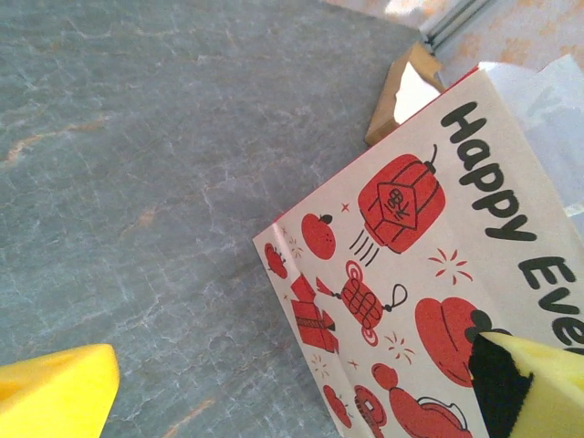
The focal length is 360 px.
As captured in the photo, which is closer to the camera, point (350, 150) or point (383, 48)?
point (350, 150)

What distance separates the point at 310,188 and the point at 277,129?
8.3 cm

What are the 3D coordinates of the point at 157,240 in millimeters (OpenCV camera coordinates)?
(-117, 18, 322)

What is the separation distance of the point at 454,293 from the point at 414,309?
1.28 inches

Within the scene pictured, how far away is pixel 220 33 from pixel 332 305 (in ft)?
1.180

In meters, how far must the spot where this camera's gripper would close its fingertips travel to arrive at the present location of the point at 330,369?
0.251

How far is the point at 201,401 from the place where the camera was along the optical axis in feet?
0.969

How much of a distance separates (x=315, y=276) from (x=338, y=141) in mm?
245

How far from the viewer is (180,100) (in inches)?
15.08

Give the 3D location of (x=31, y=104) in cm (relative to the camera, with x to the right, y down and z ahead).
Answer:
(-22.3, -10.0, 30.9)

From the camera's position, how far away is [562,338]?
15.3cm

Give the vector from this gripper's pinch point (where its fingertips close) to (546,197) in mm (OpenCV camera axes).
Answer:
(104, -44, 51)

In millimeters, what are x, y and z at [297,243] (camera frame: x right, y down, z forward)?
(8, 19, 301)

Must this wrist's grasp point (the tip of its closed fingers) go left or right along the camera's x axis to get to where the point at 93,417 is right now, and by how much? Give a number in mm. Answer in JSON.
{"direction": "left", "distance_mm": 47}

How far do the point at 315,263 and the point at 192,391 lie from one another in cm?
14.7

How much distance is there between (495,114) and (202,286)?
0.265 metres

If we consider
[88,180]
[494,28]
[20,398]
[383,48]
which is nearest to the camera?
[20,398]

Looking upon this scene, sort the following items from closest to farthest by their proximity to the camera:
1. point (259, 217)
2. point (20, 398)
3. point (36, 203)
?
point (20, 398)
point (36, 203)
point (259, 217)

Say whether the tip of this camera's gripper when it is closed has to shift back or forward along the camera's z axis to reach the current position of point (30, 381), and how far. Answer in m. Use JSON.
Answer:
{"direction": "back", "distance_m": 0.023}

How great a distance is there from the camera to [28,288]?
26.5 cm

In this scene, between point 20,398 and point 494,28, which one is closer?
point 20,398

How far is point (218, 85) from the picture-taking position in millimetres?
415

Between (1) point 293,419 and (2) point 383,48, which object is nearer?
(1) point 293,419

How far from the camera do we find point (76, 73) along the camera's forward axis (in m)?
0.338

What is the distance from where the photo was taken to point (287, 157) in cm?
42.8

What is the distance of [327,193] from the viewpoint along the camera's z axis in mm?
252

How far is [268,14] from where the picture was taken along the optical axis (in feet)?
1.643
